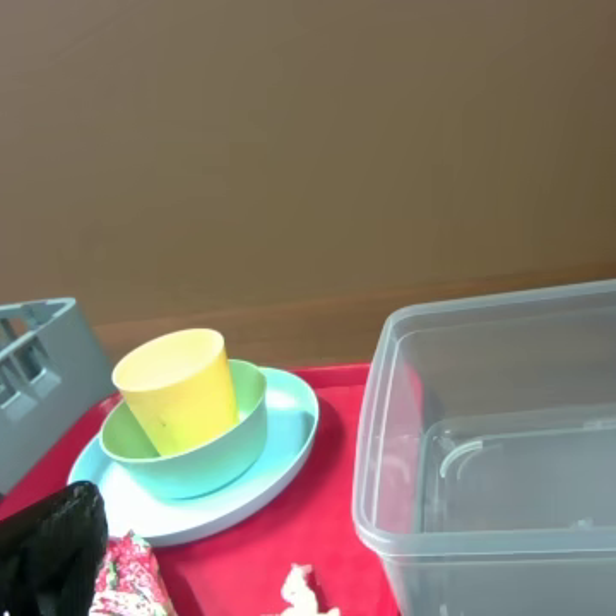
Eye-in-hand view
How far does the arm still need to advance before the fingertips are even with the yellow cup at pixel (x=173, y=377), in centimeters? 23.0 centimeters
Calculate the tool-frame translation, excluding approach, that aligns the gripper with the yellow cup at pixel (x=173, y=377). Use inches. 5.0 inches to the left and 4.6 inches down
